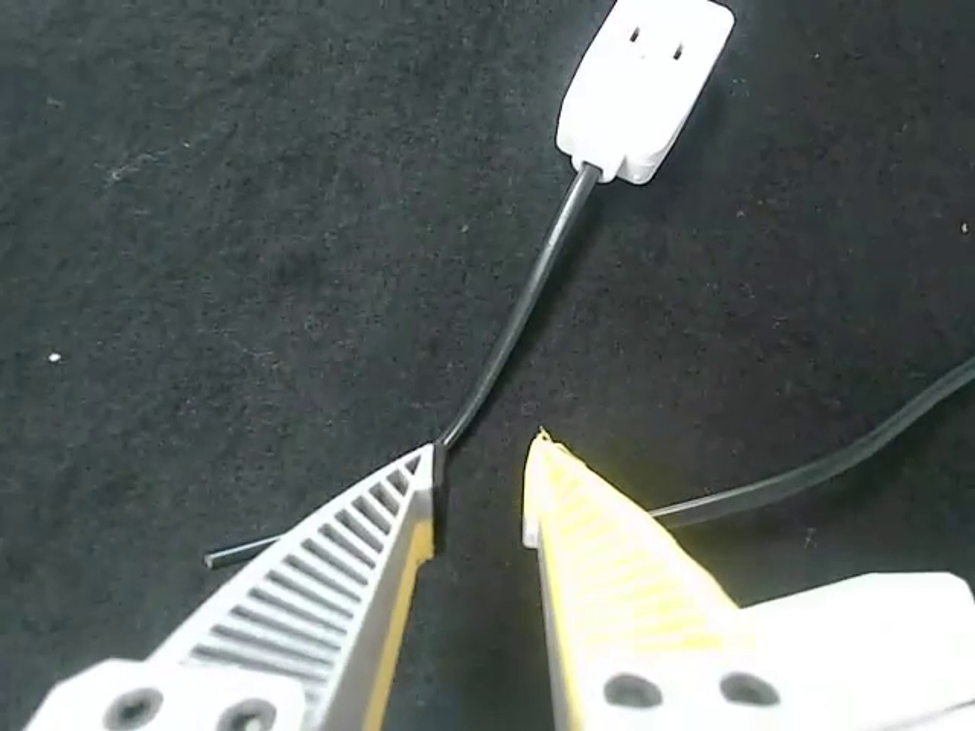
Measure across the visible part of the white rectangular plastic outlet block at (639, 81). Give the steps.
Actual size ≈ 3.0 cm
Endpoints: (585, 54), (691, 108)
Apparent size = √((691 − 585)² + (108 − 54)²) = 119 px
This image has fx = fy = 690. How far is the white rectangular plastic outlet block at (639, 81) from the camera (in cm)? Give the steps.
Depth = focal length × actual size / apparent size = 690 × 3.0 / 119 = 17.4 cm
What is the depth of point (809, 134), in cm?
19.0
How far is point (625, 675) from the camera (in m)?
0.073
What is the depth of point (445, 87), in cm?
19.0
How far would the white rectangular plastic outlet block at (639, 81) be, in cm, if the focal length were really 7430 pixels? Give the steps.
Depth = focal length × actual size / apparent size = 7430 × 3.0 / 119 = 187.3 cm
